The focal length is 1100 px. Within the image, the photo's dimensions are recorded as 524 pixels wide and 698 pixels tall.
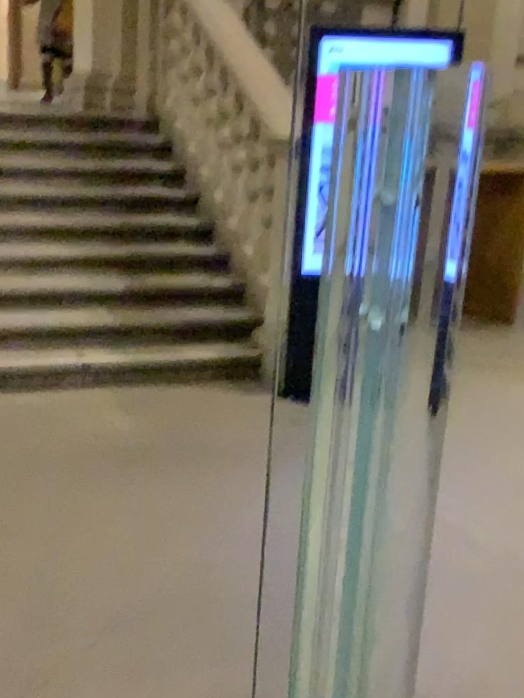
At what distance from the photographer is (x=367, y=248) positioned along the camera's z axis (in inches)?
46.3

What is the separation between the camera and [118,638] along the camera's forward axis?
3181 mm

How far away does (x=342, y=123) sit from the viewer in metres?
1.18

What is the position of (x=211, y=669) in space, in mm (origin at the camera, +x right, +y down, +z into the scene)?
(-139, 896, 3022)

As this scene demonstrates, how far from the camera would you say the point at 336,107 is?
1.18 m

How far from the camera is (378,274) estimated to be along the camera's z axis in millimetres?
1172

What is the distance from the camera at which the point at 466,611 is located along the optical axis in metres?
3.60

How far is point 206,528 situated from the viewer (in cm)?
405

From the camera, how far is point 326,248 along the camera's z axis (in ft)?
3.93

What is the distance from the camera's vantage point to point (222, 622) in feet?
11.0
